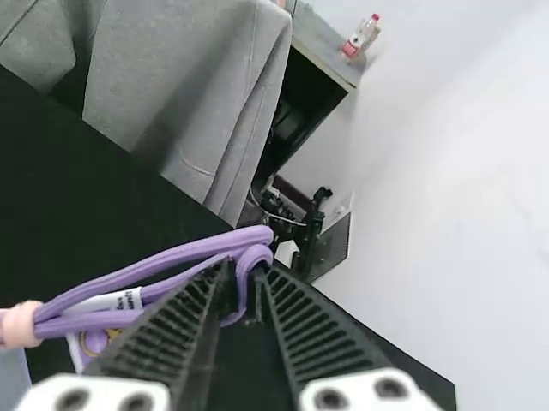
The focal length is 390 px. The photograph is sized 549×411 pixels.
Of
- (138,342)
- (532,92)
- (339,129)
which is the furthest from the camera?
(339,129)

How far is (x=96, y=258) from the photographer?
1.421ft

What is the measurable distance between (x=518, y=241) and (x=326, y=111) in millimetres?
1226

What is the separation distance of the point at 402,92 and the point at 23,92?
58.26 inches

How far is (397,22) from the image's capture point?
1.760 metres

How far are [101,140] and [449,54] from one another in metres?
1.411

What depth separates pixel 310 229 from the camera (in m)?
1.720

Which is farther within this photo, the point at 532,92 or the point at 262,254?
the point at 532,92

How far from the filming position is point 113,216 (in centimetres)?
47.9

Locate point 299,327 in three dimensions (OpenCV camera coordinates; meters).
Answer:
(0.008, 0.032, 0.099)

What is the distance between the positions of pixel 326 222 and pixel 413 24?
94.1cm

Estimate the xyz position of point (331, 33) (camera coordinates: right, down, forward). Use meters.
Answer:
(0.301, -0.806, 1.866)

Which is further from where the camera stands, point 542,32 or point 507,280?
point 542,32

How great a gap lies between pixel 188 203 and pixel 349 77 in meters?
1.281

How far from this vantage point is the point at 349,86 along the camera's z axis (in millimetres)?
1619

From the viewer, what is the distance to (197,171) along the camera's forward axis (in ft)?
2.618

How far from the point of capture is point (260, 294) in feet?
0.388

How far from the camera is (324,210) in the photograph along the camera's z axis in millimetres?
1845

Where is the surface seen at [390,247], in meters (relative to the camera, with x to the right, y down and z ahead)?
(0.354, 0.132, 1.129)

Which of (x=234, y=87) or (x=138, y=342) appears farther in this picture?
(x=234, y=87)

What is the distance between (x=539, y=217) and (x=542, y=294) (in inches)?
6.83

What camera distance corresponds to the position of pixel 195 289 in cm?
11.3

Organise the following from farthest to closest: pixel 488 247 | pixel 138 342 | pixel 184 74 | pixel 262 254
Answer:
pixel 488 247 > pixel 184 74 > pixel 262 254 > pixel 138 342
